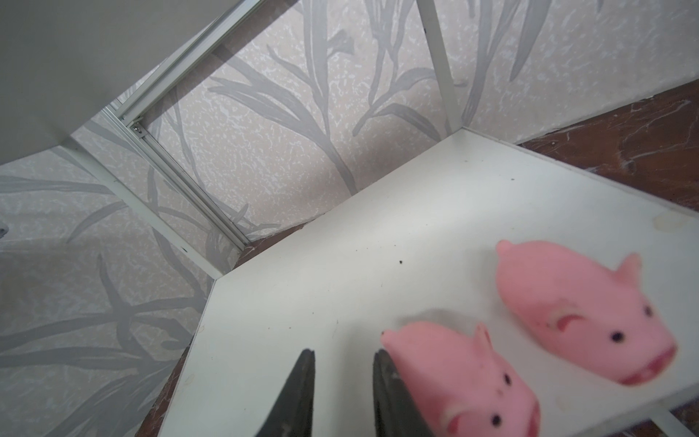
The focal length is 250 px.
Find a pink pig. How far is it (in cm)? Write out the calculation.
Location: (583, 307)
Endpoints: (577, 364), (591, 260)
Apparent size = sqrt((591 - 577)^2 + (364 - 260)^2) = 105 px
Actual size: about 3.1 cm
Depth = focal length * actual size / apparent size = 250 * 3.1 / 105 = 7.4 cm
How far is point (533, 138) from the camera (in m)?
0.440
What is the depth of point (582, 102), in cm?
40.6
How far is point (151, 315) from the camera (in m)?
0.525
